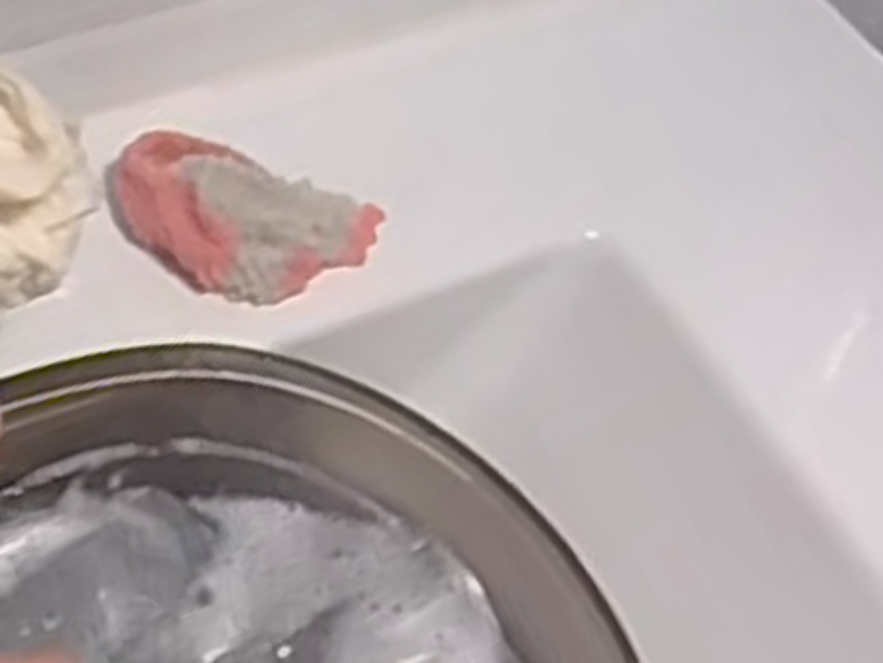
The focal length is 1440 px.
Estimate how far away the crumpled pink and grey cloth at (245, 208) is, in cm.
59.0
